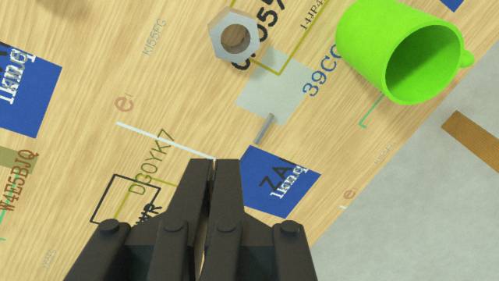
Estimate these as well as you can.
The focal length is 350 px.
Depth-wise, along the approach, the nut seen at (242, 47) lies in front of the fingers by 19.7 centimetres.
Straight-line range from the fingertips to the mug seen at (412, 59): 25.6 centimetres.
Measured left/right from the fingertips, the driver bit seen at (263, 129) sits 2.9 centimetres to the right.
To aim the arm at the nut seen at (242, 47), jog it 0.9 centimetres to the right and 1.7 centimetres up.
Measured along the approach axis, the fingertips are short of the driver bit seen at (263, 129) by 22.3 centimetres.
The remaining forward travel before the fingers are even with the spot at (426, 19) is 14.6 centimetres.
